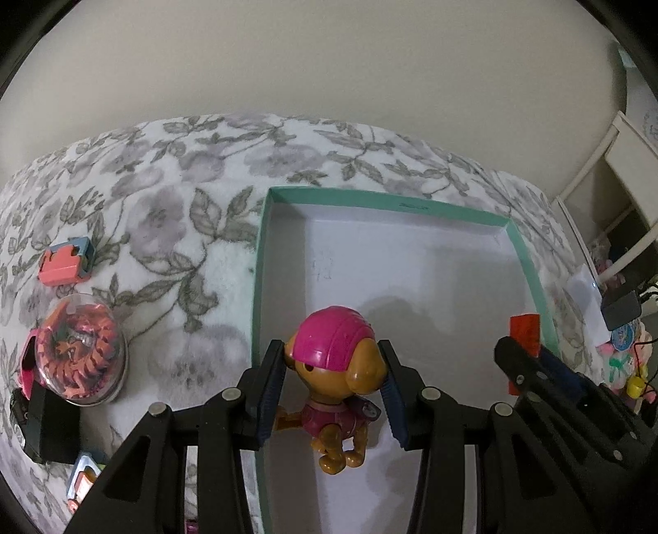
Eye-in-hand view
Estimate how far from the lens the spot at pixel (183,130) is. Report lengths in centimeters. 23.8 centimeters
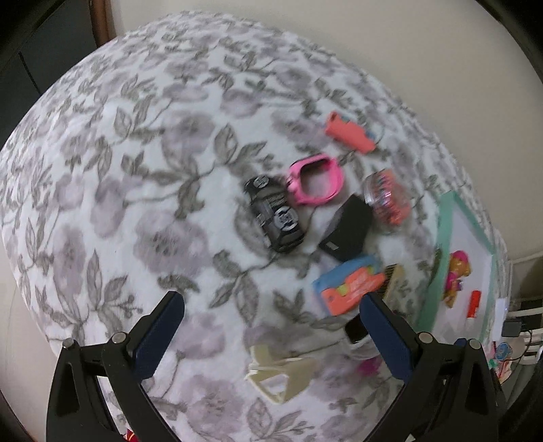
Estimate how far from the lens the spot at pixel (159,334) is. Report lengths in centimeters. 7.6 centimeters
